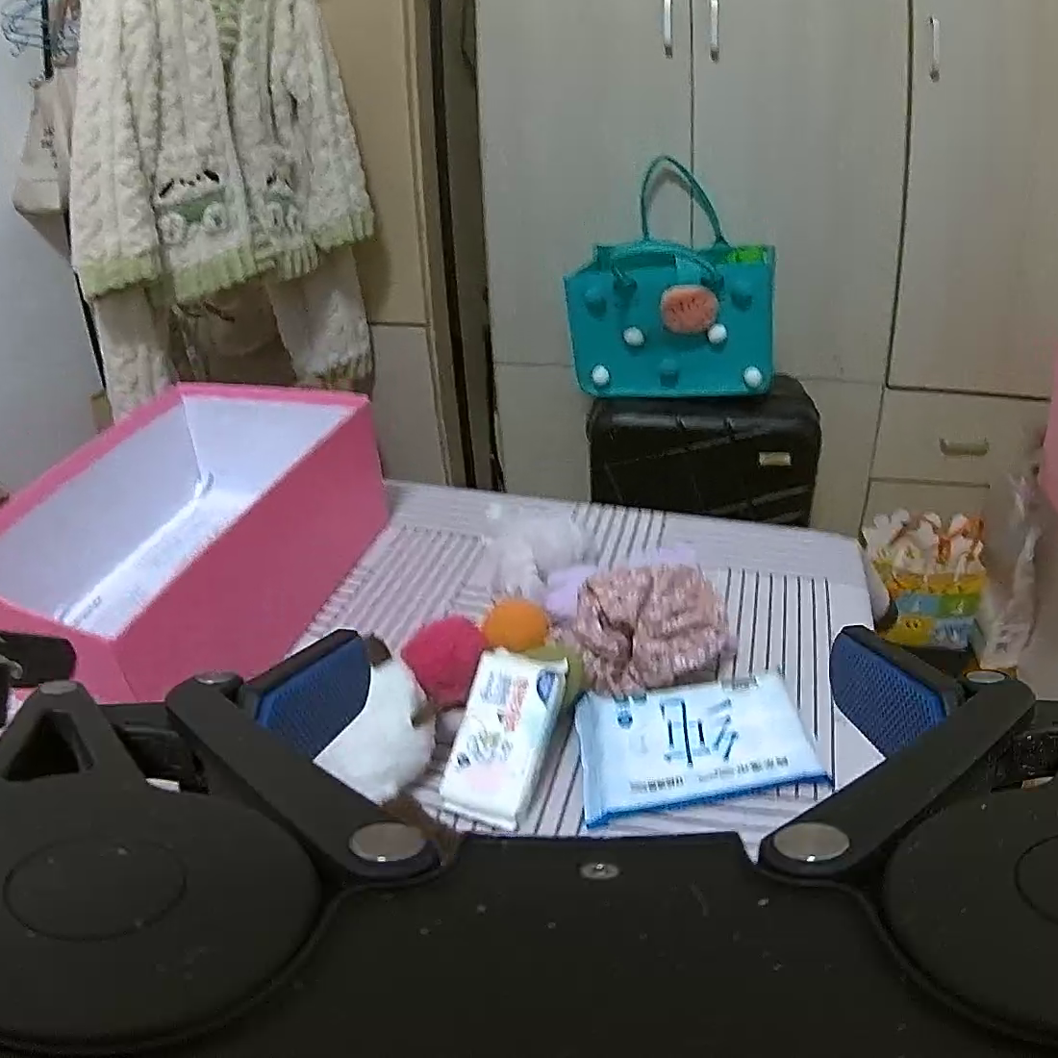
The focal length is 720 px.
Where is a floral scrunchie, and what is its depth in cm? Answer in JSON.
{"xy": [649, 617], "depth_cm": 38.6}
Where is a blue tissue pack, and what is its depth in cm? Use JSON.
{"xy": [693, 741], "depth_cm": 35.4}
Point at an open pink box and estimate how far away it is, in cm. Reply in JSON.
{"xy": [222, 608], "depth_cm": 35.9}
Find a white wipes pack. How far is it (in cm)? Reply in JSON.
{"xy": [502, 721], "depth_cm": 33.6}
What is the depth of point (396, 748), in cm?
31.8
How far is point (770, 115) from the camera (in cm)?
100.8
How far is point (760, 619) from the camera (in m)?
0.464
